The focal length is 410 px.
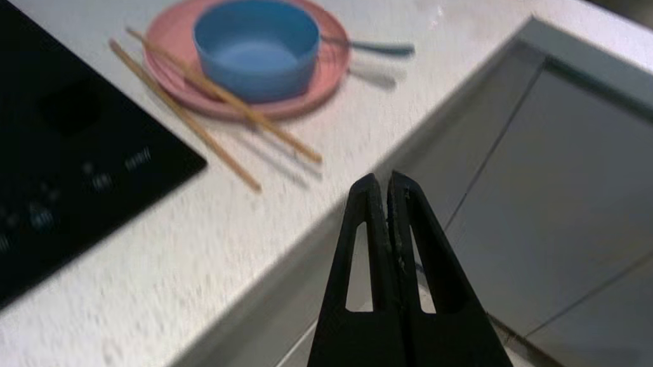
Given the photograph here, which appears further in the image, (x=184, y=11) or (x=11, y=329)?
(x=184, y=11)

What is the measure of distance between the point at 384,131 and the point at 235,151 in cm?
14.0

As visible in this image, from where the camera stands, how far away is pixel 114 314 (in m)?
0.273

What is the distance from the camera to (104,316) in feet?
0.891

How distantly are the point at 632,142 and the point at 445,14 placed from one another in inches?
13.26

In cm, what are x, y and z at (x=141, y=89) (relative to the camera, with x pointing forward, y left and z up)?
(40.2, 17.5, 8.9)

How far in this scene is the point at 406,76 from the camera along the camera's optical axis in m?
0.451

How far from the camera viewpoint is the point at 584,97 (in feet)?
1.932

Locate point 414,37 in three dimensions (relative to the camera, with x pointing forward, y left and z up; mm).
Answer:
(491, -104, 172)

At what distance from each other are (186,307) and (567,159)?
0.637 metres

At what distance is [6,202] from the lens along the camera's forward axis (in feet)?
1.034

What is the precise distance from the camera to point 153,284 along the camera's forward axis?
0.942 feet

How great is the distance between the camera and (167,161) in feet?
1.143

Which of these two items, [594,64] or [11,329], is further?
[594,64]

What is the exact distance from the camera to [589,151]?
629 mm

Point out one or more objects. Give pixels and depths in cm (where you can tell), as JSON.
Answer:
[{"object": "chopsticks", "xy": [230, 99]}, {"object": "blue-grey bowl", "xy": [255, 46], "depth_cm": 41.8}, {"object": "spoon", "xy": [377, 48]}, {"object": "pink plate", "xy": [179, 27], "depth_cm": 42.7}, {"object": "black cooktop", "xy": [34, 134], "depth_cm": 35.2}]

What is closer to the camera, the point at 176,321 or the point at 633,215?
the point at 176,321

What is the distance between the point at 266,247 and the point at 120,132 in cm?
16.8
